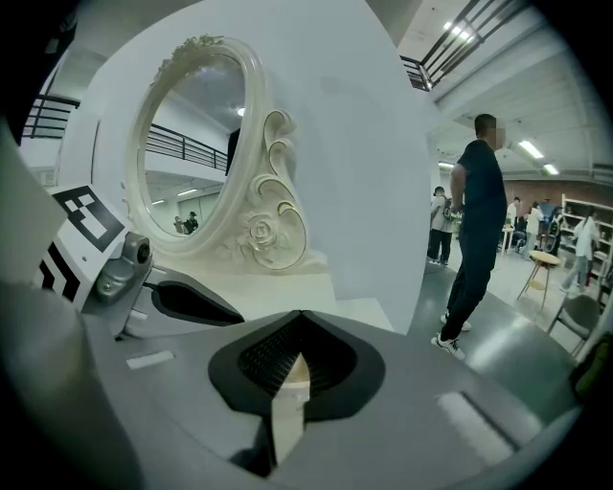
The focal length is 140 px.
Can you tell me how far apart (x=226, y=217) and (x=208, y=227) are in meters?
0.053

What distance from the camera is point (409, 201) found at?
0.981 ft

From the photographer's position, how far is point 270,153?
237 mm

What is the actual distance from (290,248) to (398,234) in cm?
26.0

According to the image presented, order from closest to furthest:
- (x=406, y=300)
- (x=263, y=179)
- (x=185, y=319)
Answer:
(x=185, y=319) → (x=263, y=179) → (x=406, y=300)

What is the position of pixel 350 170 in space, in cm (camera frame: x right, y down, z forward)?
(9.8, -15.3, 28.7)

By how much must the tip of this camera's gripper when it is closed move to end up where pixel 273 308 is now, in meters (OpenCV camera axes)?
(-0.039, 0.046, 0.095)

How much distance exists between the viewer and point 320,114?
0.255m

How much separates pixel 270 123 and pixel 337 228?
0.248m

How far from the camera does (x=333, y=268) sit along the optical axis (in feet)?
1.072

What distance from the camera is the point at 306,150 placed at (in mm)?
275

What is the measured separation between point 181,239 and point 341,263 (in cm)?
39.8

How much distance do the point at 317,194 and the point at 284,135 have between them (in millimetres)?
135

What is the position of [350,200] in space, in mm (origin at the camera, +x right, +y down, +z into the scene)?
(99, -90, 301)

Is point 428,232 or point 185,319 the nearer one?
point 185,319

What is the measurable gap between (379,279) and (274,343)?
0.342m

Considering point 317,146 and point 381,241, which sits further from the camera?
point 381,241

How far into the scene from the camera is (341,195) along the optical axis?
0.299 meters

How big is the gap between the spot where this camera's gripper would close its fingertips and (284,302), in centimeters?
11.9

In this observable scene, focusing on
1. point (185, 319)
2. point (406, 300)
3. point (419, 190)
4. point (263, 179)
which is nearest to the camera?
point (185, 319)

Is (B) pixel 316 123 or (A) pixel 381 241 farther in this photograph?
(A) pixel 381 241

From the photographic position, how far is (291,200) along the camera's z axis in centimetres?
25.8

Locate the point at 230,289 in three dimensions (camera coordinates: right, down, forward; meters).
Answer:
(-0.146, 0.094, 0.260)

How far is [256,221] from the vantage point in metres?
0.266

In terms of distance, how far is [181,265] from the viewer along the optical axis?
32.4 centimetres

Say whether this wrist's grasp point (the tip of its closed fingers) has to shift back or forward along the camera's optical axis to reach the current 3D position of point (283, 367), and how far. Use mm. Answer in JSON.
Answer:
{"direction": "back", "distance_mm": 31}

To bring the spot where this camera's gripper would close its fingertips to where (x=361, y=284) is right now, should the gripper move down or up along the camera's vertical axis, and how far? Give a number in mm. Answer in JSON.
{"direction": "down", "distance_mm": 53}
